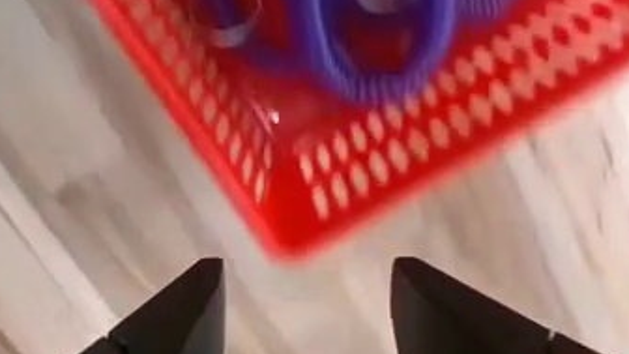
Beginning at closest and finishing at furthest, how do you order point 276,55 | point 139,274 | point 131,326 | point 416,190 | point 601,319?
point 131,326
point 416,190
point 276,55
point 139,274
point 601,319

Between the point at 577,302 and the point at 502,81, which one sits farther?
the point at 577,302

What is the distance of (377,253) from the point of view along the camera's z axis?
0.25 metres

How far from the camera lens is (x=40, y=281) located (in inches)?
9.15

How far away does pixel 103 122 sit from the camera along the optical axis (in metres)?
0.21

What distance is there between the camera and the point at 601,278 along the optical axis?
262mm

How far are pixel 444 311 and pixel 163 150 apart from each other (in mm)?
157

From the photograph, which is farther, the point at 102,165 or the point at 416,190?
the point at 102,165

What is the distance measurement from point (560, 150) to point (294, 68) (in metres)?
0.11

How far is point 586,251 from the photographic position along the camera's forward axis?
258 mm

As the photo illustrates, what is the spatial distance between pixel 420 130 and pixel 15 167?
0.15 meters

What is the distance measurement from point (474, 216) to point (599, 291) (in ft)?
0.22

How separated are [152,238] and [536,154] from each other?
151 mm

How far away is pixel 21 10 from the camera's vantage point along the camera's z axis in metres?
0.20

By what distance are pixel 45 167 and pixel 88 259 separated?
0.04 meters

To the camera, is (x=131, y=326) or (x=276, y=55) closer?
(x=131, y=326)

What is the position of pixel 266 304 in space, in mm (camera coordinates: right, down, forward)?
(-20, 52, 247)

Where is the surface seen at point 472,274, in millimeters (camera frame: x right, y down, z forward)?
(64, 40, 254)

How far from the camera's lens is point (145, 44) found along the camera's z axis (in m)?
0.15

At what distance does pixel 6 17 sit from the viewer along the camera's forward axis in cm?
20.0

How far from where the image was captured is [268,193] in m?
0.18

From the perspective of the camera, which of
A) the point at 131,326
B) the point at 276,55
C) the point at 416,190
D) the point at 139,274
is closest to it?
the point at 131,326

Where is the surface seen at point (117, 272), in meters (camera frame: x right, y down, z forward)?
(-0.078, 0.038, 0.235)
